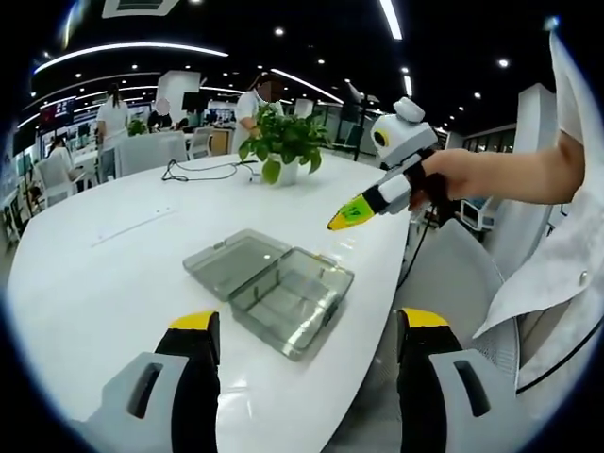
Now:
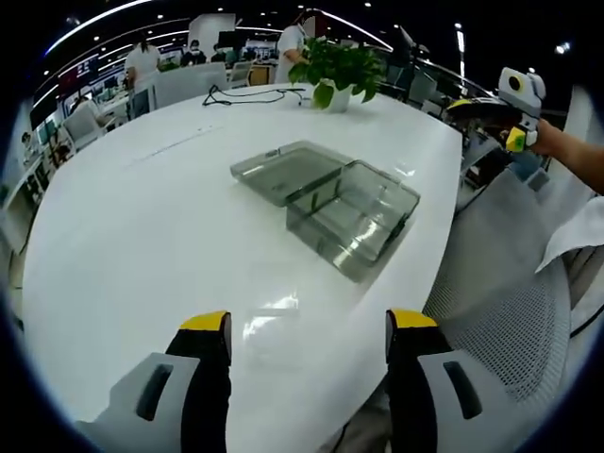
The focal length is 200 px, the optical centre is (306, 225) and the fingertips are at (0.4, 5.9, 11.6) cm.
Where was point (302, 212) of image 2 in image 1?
[241, 309]
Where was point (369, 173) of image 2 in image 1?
[306, 258]
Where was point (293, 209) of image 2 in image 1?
[234, 305]
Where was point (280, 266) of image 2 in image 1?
[229, 352]
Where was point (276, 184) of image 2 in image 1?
[221, 280]
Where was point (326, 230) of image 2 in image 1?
[263, 326]
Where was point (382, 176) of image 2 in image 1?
[319, 259]
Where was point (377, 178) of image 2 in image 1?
[314, 263]
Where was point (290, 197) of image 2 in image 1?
[232, 294]
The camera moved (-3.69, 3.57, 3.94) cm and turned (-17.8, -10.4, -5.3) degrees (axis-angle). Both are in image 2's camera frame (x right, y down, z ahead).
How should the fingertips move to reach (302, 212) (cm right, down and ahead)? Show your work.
In image 1: (241, 309)
Lens distortion: too large to triangulate
Depth ≈ 20.0 cm
Right of the camera = (x − centre x) × depth / focal length = (302 − 306) × 20.0 / 200 = -0.4 cm
Down from the camera = (y − centre y) × depth / focal length = (212 − 225) × 20.0 / 200 = -1.3 cm
From the fingertips = (right, down, depth) − fingertips = (-0.4, -1.3, 20.0) − (0.4, 5.9, 11.6) = (-0.8, -7.2, 8.4) cm
Is that point where the fingertips would close? no
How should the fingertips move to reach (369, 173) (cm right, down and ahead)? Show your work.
In image 1: (306, 258)
Lens distortion: too large to triangulate
Depth ≈ 29.1 cm
Right of the camera ≈ 9.7 cm
Down from the camera ≈ -8.1 cm
From the fingertips = (right, down, depth) − fingertips = (9.7, -8.1, 29.1) − (0.4, 5.9, 11.6) = (9.3, -14.0, 17.5) cm
Is that point where the fingertips would close? no
